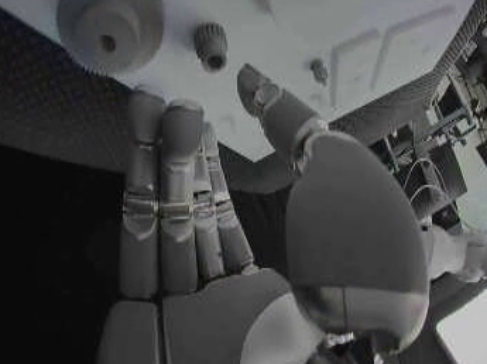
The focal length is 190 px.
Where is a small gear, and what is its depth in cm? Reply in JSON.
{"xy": [213, 42], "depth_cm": 10.4}
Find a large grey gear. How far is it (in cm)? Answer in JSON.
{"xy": [109, 7], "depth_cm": 5.8}
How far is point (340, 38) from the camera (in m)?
0.154
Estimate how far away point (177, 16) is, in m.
0.095
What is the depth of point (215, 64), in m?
0.114
